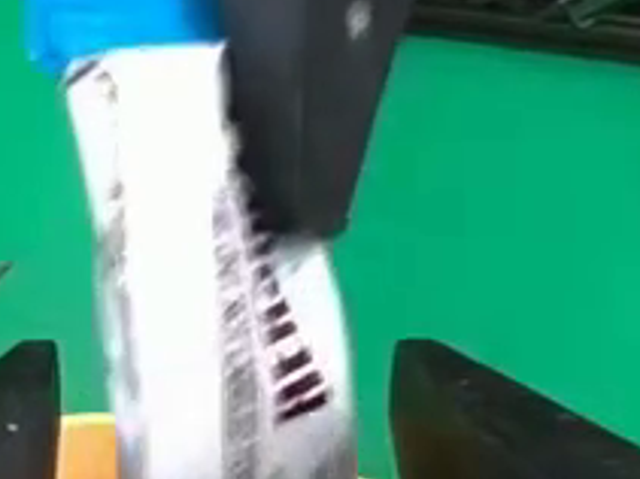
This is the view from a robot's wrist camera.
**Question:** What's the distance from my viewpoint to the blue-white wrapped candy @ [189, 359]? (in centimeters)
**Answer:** 8.7 centimeters

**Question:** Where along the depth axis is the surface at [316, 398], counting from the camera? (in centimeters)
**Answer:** 9.5 centimeters

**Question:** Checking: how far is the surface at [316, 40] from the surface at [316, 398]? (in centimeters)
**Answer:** 3.3 centimeters

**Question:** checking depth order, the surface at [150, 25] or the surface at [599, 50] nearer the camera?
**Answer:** the surface at [150, 25]

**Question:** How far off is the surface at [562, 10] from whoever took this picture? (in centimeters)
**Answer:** 54.5 centimeters

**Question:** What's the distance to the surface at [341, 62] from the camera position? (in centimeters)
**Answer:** 9.6 centimeters

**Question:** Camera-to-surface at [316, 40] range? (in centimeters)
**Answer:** 9.2 centimeters

